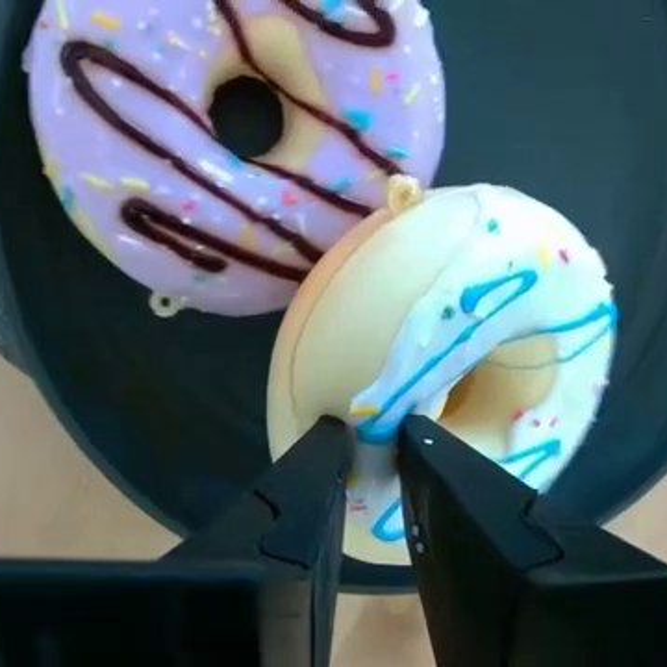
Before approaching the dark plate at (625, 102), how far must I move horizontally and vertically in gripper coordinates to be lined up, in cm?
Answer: Go 8.1 cm to the right and 6.1 cm up.
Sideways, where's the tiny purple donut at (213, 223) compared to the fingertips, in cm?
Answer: Should be 2.8 cm to the left.
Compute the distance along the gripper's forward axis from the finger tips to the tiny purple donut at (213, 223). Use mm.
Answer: Still 21 mm.
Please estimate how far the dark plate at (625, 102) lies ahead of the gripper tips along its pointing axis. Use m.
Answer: Around 0.086 m forward.
